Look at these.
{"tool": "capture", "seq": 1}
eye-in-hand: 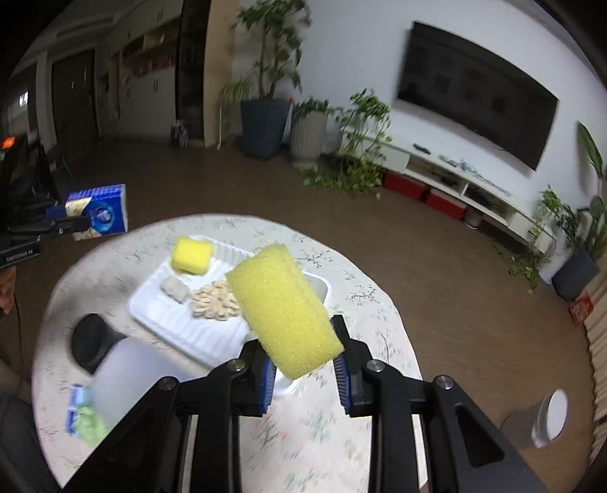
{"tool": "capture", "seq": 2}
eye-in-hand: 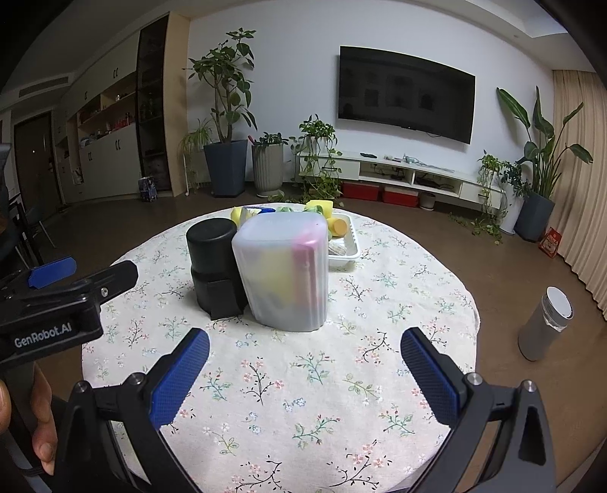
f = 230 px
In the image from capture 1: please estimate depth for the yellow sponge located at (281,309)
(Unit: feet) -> 0.3 ft.
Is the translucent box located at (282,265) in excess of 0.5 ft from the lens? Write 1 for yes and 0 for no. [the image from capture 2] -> 1
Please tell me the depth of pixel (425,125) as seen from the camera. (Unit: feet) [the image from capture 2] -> 5.5 ft.
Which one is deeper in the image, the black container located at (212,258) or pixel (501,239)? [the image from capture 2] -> Pixel (501,239).
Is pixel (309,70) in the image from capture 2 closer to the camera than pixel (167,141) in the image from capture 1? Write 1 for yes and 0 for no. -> 1
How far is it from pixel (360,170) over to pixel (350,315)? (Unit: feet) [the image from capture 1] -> 4.7 ft.
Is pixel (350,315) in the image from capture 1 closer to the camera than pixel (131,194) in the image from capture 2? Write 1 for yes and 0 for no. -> 1
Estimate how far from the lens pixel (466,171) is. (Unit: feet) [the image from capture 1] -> 4.4 ft.
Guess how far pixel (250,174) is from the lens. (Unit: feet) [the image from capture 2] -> 7.5 ft.
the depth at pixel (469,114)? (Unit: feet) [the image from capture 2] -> 4.8 ft.
